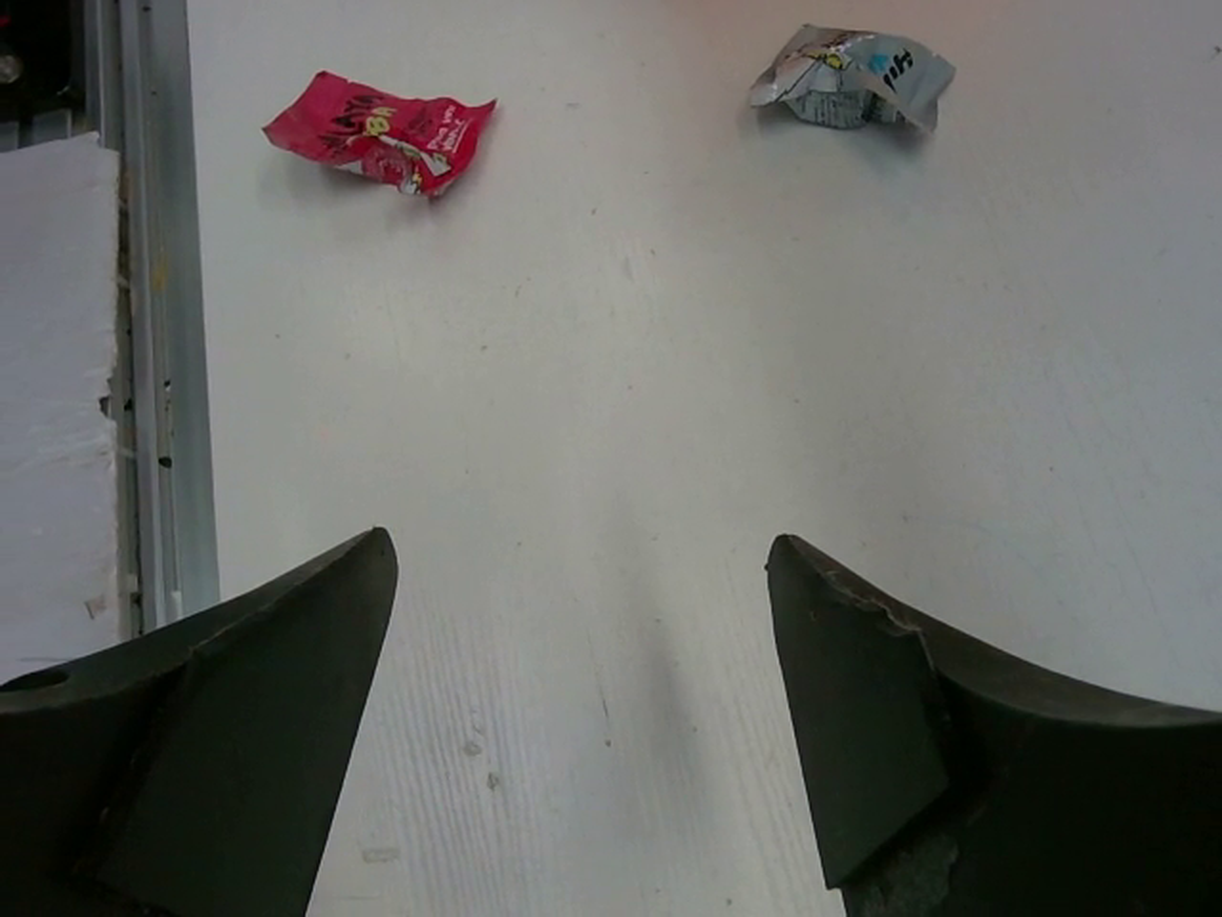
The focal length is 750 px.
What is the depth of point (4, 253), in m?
0.39
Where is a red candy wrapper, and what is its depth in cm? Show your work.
Location: (413, 144)
Opposite edges: (278, 117), (473, 151)
Size in pixels = √((473 - 278)² + (151 - 117)²) = 198 px
True size ≈ 9.5 cm
Distance = focal length × true size / size in pixels = 750 × 9.5 / 198 = 36.0 cm
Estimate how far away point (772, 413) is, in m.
0.34
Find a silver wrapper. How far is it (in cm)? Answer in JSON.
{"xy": [842, 77], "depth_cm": 35.6}
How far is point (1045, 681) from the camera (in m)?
0.08
